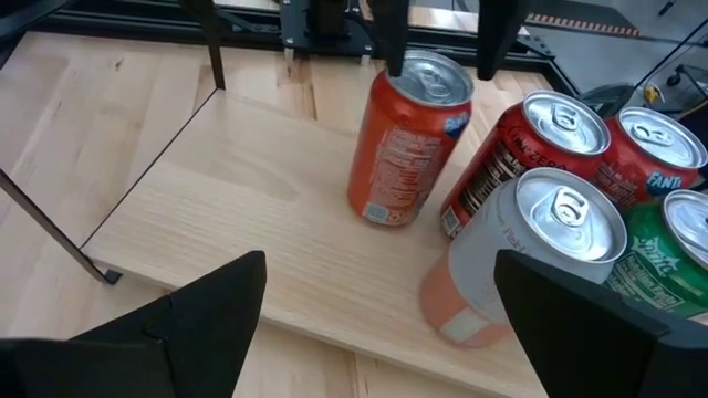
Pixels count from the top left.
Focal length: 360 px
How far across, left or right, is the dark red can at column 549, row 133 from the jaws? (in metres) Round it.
0.10 metres to the right.
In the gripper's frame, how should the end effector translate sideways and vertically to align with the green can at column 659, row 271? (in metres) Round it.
0.14 metres to the right, 0.04 metres down.
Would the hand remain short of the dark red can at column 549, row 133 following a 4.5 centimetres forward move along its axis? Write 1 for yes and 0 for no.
1
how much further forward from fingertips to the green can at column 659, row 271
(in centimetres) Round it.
6 centimetres.
